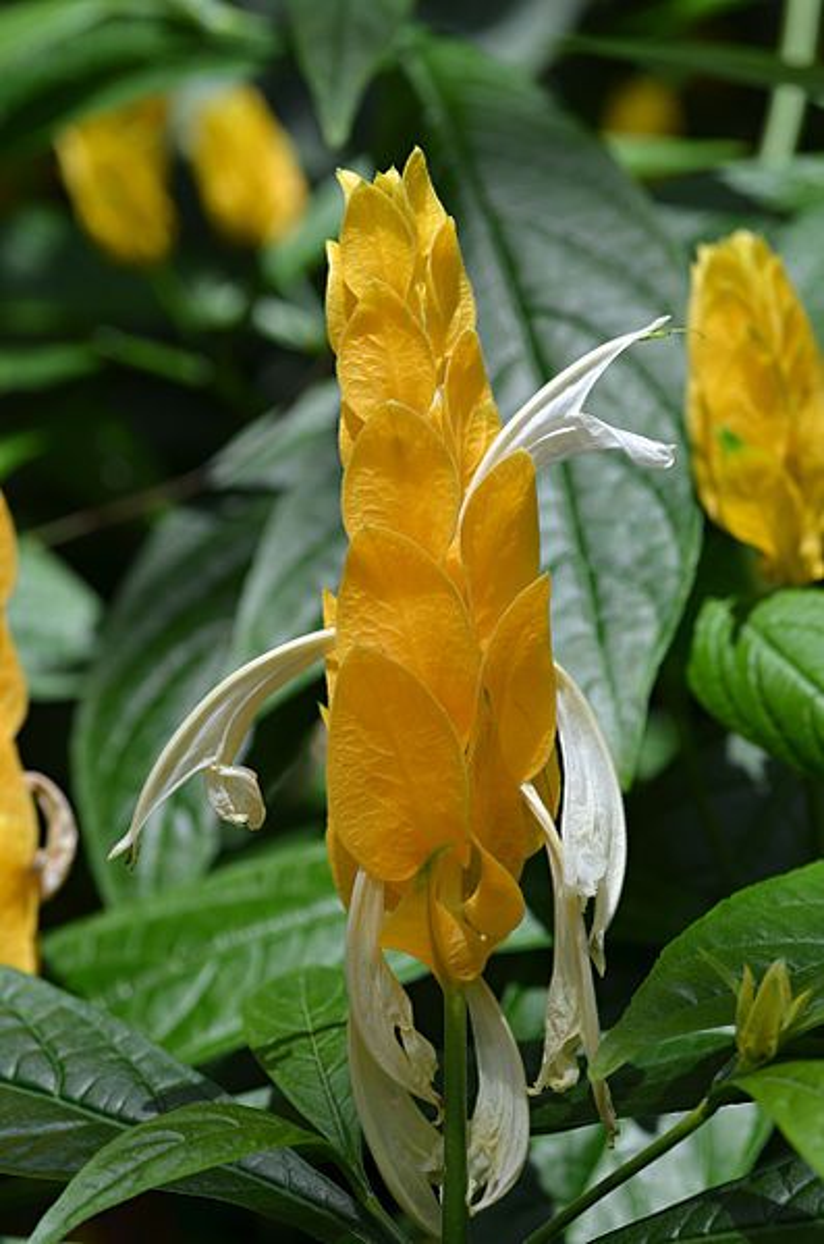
estimated depth of the white flower tube at (225, 738) (millimetres) = 362
the golden shrimp plant flower at (438, 692) long side (millimetres) = 125
point-to-point distance the white tubular flower at (578, 885)–the drooping white petal at (590, 810) (millimetres) = 10
object width the drooping white petal at (590, 810) (millimetres) = 7
the white tubular flower at (578, 885) longest dimension (millimetres) = 52
